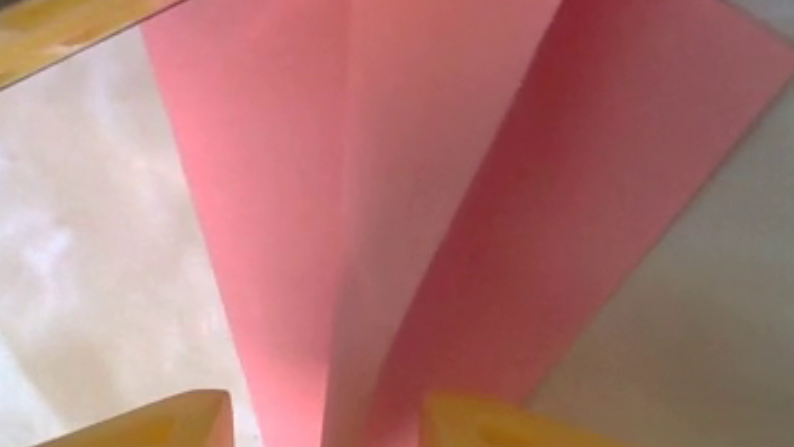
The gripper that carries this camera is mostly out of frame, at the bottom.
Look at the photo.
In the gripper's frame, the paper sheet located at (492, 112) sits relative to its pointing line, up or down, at 3 cm up.
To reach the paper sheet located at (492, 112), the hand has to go right.
